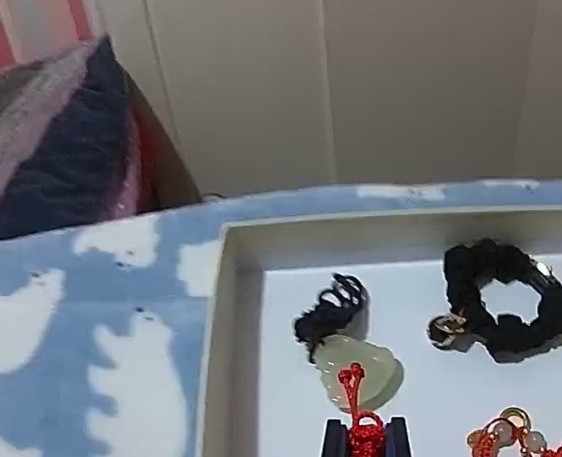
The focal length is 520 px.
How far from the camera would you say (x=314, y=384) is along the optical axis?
216mm

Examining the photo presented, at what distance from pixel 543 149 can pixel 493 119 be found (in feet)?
0.498

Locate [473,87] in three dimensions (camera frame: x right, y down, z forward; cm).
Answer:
(37.2, -29.1, 96.8)

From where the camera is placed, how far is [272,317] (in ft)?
0.803

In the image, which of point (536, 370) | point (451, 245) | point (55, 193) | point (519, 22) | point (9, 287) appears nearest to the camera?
point (536, 370)

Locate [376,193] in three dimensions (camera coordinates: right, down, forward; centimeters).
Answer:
(5.5, -2.1, 29.9)

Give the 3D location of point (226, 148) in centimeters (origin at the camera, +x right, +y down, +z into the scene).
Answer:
(-11.3, -16.6, 107.1)

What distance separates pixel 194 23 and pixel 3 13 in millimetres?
942

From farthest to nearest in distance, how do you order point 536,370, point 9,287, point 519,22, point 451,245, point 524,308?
point 519,22, point 9,287, point 451,245, point 524,308, point 536,370

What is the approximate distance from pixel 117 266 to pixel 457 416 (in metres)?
0.195

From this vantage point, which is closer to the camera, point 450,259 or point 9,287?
point 450,259

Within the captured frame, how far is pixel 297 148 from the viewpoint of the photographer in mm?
1072

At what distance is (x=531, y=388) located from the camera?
0.200 m

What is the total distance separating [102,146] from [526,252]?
0.742 meters

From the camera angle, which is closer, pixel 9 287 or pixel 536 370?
pixel 536 370

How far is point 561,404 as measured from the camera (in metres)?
0.191

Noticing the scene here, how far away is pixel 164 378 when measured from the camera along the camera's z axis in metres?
0.229

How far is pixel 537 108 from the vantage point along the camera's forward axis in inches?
38.85

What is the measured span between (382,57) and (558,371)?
83.1 centimetres

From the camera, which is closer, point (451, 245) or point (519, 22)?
point (451, 245)

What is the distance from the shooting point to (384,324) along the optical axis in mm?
234

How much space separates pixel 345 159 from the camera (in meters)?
1.090

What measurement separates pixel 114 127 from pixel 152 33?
0.621ft
